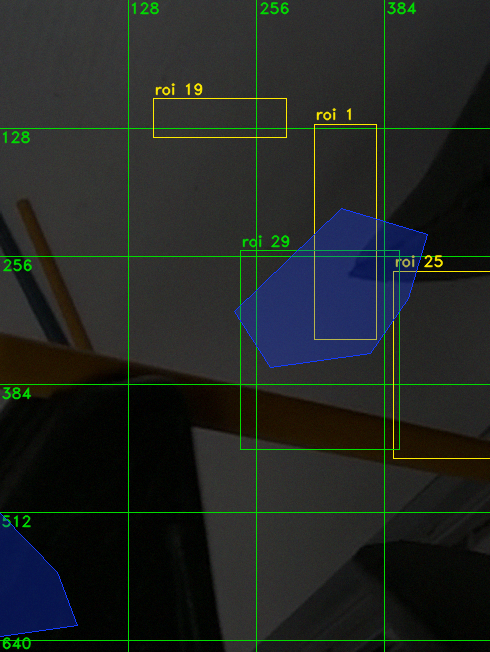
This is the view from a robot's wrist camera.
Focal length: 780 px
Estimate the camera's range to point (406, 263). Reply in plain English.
I'd say 0.128 meters.
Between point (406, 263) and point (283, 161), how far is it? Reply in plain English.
Roughly 0.178 meters in a straight line.
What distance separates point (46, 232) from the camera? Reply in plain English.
Somewhere near 0.331 meters.
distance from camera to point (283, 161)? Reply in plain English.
The camera is 0.298 meters from point (283, 161).
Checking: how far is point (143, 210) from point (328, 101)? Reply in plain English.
Close to 0.087 meters.
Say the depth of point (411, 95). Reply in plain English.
It's about 0.276 meters away.
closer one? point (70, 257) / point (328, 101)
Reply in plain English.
Point (328, 101), by the look of it.
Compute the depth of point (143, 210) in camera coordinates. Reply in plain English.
About 0.319 meters from the camera.
